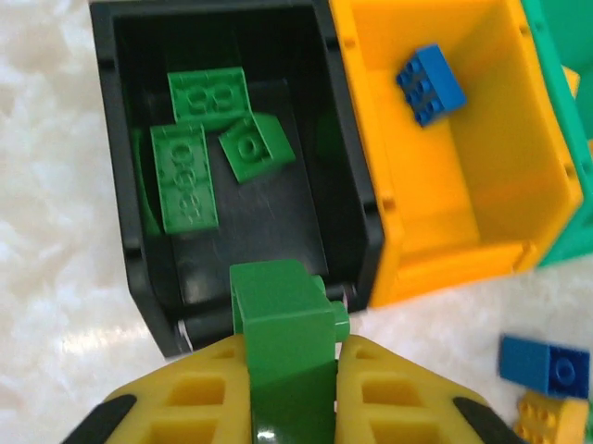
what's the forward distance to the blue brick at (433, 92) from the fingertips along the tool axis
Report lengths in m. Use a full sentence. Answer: The axial distance from the jaws to the blue brick at (433, 92) is 0.198m.
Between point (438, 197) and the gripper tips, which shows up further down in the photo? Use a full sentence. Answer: The gripper tips are further down in the photo.
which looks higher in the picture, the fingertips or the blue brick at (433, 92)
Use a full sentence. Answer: In the picture, the blue brick at (433, 92) appears higher than the fingertips.
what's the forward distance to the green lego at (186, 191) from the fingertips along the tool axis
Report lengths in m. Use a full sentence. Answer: The axial distance from the jaws to the green lego at (186, 191) is 0.137m.
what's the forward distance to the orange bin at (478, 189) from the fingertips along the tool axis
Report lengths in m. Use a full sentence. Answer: The axial distance from the jaws to the orange bin at (478, 189) is 0.181m.
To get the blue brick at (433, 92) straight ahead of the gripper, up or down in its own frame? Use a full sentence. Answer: In the gripper frame, the vertical direction toward the blue brick at (433, 92) is up.
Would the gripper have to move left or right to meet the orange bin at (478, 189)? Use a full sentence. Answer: In the photo, the orange bin at (478, 189) is found to the right of the gripper.
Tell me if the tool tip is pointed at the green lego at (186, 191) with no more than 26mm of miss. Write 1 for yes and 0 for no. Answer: 0
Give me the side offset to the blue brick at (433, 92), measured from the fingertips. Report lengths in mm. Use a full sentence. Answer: The horizontal offset in the image from the tool tip to the blue brick at (433, 92) is 97mm to the right.
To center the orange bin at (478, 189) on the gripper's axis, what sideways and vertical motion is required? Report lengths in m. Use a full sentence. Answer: The alignment correction needed for the orange bin at (478, 189) in the gripper's own frame is 0.135m to the right and 0.021m down.
